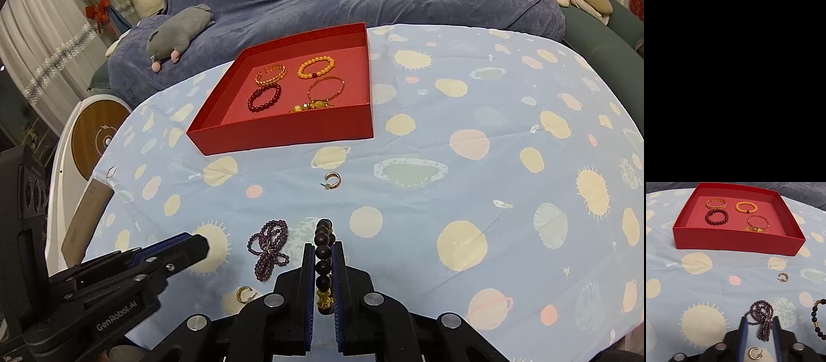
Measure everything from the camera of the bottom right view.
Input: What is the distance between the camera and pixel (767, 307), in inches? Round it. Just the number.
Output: 8
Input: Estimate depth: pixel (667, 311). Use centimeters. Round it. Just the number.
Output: 18
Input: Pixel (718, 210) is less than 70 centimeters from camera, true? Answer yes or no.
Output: yes
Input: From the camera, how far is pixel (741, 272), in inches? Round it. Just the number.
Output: 9
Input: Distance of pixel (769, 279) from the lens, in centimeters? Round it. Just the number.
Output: 23
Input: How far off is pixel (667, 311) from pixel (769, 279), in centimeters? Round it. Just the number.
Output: 17
